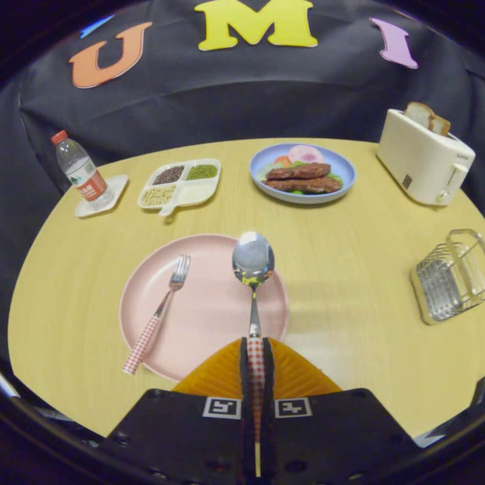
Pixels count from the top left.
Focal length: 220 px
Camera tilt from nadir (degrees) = 35
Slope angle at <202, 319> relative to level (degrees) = 1
